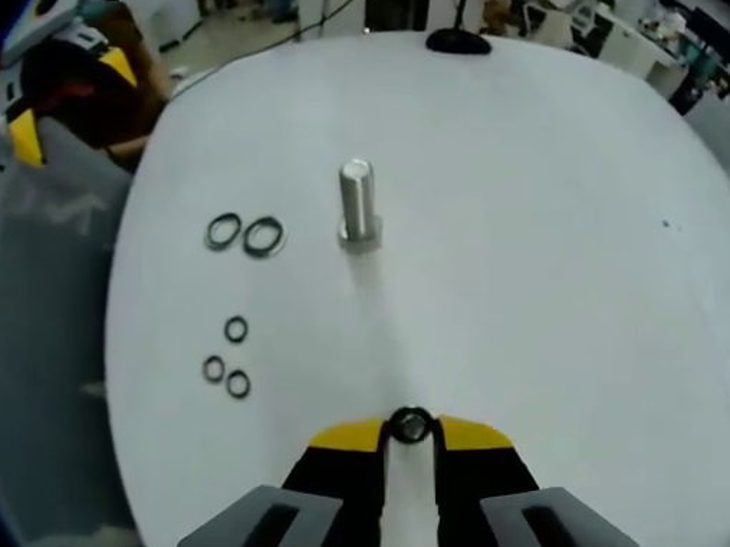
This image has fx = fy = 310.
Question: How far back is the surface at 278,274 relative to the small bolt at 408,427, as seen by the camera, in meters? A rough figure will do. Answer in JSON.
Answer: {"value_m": 0.09}

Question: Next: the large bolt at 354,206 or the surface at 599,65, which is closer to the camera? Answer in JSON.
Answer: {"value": "large bolt at 354,206"}

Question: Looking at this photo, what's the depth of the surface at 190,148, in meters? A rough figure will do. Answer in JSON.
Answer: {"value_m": 0.29}

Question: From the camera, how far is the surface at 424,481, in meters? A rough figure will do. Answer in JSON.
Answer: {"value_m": 0.14}

